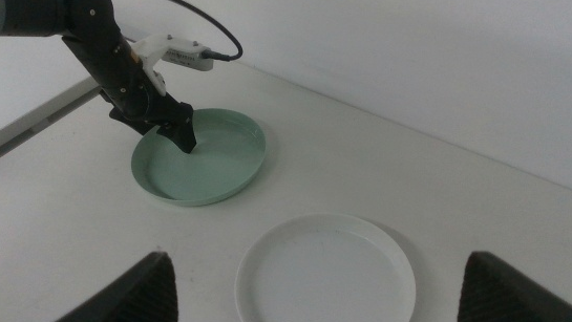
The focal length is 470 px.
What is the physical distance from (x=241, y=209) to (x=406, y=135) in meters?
0.258

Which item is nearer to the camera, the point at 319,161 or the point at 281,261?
the point at 281,261

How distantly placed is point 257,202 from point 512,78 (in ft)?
1.100

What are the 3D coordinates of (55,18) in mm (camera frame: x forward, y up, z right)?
(459, 136, -220)

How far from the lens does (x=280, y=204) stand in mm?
599

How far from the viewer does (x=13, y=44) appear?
0.897m

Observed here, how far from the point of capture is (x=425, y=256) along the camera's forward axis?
1.763 feet

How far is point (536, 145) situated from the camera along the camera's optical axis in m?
0.580

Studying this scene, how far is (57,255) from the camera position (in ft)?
1.848

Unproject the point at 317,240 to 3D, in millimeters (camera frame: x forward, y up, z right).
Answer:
(553, -93, 37)

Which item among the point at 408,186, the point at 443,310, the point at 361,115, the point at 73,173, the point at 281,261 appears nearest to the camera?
the point at 443,310

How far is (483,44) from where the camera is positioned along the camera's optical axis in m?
0.538

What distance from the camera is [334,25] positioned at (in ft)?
2.185

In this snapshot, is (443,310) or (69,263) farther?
(69,263)

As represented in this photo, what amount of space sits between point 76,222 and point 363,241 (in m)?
0.354

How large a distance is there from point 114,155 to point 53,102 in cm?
19.9

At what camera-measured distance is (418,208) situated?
584 mm

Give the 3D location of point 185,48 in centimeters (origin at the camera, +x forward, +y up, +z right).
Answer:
(62.0, 14.6, -13.1)

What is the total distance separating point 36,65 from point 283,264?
0.609 metres

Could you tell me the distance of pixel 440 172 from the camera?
0.622m

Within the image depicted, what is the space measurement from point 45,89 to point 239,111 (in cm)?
34.8

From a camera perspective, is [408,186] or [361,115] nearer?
[408,186]

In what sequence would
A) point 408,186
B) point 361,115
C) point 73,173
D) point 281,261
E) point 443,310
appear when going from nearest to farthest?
point 443,310 < point 281,261 < point 408,186 < point 73,173 < point 361,115
